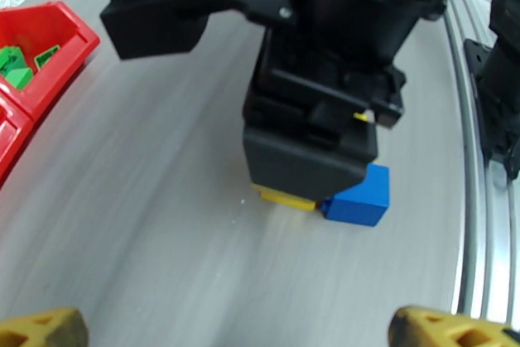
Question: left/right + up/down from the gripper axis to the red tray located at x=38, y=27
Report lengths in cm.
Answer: To center the red tray located at x=38, y=27 on the tool axis, the gripper moves 22.3 centimetres left and 7.6 centimetres up.

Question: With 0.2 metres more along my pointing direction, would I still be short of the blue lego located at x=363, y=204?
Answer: no

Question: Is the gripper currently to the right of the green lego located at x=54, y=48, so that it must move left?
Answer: yes

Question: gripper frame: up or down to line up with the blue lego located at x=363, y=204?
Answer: To aim directly at the blue lego located at x=363, y=204, the end effector must shift, in its own frame, down.

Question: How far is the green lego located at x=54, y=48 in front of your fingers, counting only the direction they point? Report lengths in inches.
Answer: Around 11.6 inches forward.

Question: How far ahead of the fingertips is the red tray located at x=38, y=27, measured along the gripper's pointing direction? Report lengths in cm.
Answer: Estimated 31.1 centimetres.

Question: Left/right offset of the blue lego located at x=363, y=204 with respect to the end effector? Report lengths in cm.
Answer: 8.4 centimetres right to line up with the blue lego located at x=363, y=204.

